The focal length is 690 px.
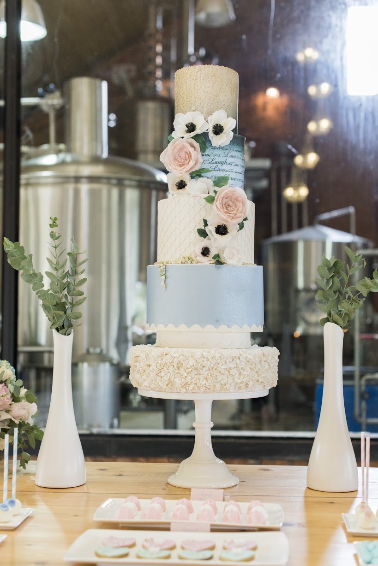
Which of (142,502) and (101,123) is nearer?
(142,502)

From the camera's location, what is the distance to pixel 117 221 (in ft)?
9.85

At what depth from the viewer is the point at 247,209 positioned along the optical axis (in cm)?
169

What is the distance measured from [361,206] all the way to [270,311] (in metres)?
0.57

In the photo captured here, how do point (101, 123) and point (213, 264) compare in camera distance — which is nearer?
point (213, 264)

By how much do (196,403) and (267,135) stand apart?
1542mm

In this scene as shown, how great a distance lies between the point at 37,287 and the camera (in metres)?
1.71

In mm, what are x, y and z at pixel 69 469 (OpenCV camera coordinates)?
(-295, 460, 1709)

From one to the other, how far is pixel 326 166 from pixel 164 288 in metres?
1.42

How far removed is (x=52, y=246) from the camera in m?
1.65

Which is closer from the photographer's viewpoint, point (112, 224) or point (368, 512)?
point (368, 512)

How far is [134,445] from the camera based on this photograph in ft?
9.39

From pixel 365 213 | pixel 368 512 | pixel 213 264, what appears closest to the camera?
pixel 368 512

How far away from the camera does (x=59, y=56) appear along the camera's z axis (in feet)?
9.88

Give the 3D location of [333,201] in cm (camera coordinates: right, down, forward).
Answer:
(60, -34, 290)

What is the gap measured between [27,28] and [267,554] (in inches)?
98.2

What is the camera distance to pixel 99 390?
2.97 metres

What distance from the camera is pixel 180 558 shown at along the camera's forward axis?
124cm

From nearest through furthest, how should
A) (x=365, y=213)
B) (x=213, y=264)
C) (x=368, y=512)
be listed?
(x=368, y=512) → (x=213, y=264) → (x=365, y=213)

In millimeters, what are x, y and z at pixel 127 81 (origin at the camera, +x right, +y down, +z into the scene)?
(-266, -876, 3014)

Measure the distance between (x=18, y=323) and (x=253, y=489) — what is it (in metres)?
1.55

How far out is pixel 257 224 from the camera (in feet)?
9.58

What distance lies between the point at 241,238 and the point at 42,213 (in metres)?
1.44
